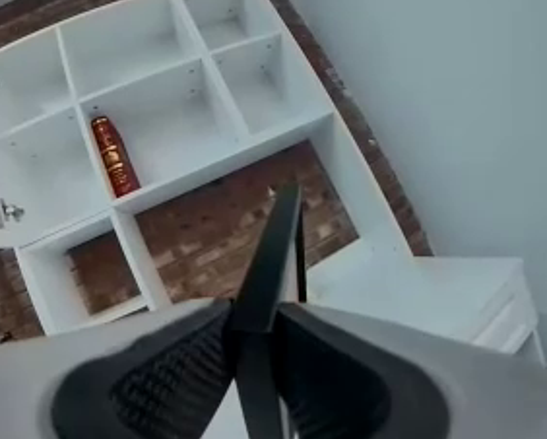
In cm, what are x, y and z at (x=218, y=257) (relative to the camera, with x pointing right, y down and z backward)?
(-19.8, 14.0, -106.4)

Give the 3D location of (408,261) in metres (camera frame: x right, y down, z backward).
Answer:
(0.416, 0.137, -0.892)

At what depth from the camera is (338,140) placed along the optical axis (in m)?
0.929

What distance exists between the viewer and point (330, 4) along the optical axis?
101.2 cm

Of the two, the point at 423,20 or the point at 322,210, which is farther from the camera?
the point at 322,210

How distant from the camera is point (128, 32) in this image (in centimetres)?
86.6

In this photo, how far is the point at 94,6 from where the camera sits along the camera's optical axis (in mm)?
1000

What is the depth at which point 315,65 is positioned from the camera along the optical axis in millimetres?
1213

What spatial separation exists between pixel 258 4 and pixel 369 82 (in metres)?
0.540

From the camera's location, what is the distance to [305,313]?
0.104 metres

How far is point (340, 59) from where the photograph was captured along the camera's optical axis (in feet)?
3.811

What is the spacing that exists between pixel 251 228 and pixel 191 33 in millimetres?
710

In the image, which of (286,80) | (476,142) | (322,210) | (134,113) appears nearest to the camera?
(476,142)

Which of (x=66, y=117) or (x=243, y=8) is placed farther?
(x=243, y=8)

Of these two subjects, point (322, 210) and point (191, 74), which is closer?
point (191, 74)

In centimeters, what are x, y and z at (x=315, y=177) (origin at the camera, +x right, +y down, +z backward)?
(16.8, -16.4, -116.3)

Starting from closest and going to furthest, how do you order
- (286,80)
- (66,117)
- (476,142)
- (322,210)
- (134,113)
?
(66,117), (476,142), (134,113), (286,80), (322,210)

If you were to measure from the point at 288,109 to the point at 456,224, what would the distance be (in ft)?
2.620

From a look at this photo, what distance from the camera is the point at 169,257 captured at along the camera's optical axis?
1.024 meters

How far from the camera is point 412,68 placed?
2.881 ft

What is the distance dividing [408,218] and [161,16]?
1.304 m

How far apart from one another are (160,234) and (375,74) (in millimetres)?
1022

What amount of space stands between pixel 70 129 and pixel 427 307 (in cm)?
109.9
